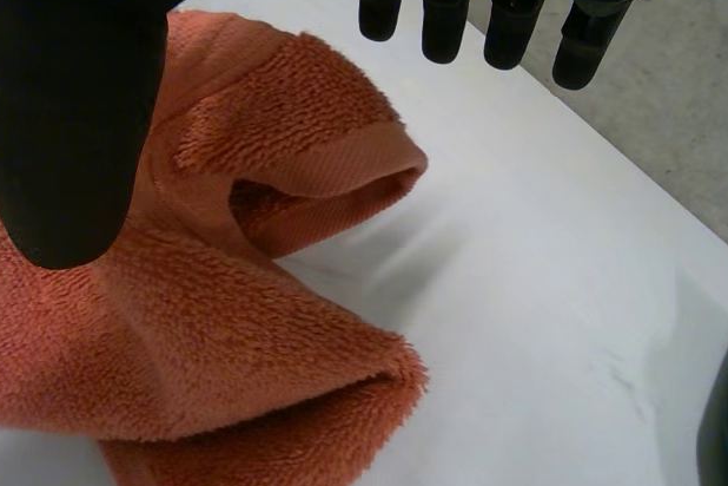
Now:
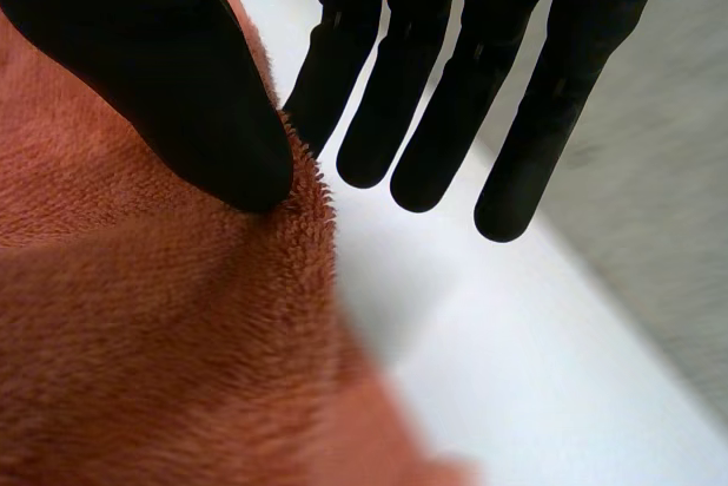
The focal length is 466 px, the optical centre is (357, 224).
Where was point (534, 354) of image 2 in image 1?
[572, 188]
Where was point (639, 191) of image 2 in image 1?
[646, 53]
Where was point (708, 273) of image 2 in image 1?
[706, 108]
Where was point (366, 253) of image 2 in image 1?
[454, 141]
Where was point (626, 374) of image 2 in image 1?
[643, 195]
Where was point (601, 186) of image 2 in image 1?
[615, 54]
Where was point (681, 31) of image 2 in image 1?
out of view
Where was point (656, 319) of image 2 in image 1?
[668, 151]
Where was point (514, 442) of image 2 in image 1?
[565, 236]
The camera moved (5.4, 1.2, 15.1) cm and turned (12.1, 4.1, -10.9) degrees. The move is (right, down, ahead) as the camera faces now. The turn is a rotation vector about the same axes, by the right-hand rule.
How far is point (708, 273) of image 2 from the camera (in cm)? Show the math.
Same point in image 1: (706, 108)
Lens distortion: small
With the camera's turn undone = (706, 108) rotated by (-12.1, -4.1, 10.9) degrees = (658, 271)
Shift in x = 658 - 708 = -50 px
Pixels from centre = 658 - 357 = 301 px
Depth = (focal length * move right - pixels from centre * move ahead) / shift = (466 * 5.4 - 301 * 15.1) / (-50) = (2516.4 - 4545.1) / (-50) = -2028.7 / (-50) = 40.6 cm
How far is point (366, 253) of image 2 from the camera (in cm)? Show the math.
Same point in image 1: (454, 141)
Lens distortion: small
With the camera's turn undone = (454, 141) rotated by (-12.1, -4.1, 10.9) degrees = (423, 256)
Shift in x = 423 - 366 = 57 px
Pixels from centre = 423 - 357 = 66 px
Depth = (focal length * move right - pixels from centre * move ahead) / shift = (466 * 5.4 - 66 * 15.1) / 57 = (2516.4 - 996.6) / 57 = 1519.8 / 57 = 26.7 cm
